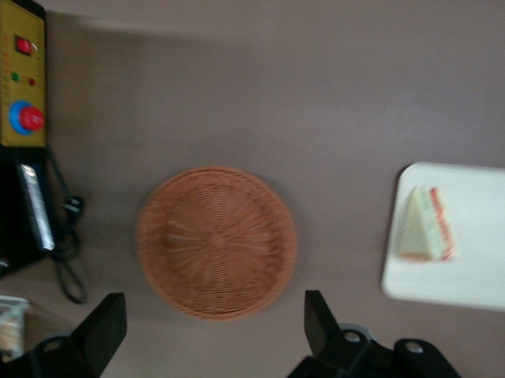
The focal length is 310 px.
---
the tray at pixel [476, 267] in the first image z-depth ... 23.1 inches
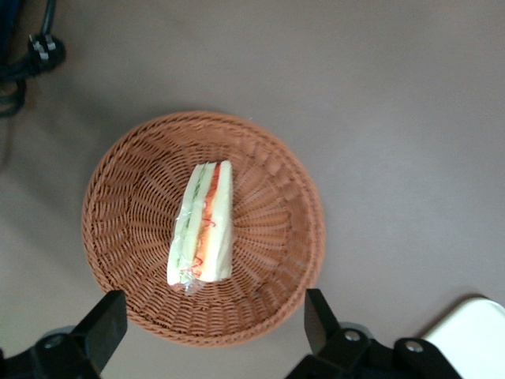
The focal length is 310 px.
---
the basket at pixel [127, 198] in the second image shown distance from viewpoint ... 15.7 inches
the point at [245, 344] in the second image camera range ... 17.5 inches
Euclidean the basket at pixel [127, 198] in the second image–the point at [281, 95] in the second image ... 9.4 inches
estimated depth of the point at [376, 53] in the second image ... 14.6 inches
